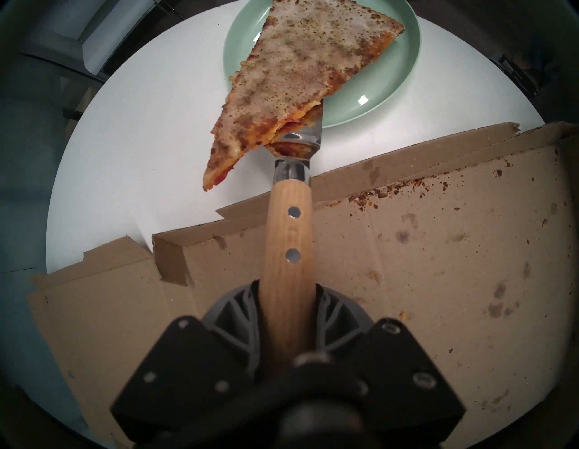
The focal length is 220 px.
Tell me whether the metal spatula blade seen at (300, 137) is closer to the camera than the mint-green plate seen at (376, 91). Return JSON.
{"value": true}
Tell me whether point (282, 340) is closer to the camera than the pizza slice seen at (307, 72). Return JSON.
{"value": true}
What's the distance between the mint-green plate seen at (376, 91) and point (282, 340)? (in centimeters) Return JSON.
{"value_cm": 20.5}
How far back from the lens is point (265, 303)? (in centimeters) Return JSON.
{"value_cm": 10.1}
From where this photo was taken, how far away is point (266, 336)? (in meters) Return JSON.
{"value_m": 0.094}
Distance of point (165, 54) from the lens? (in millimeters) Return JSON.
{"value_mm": 249}
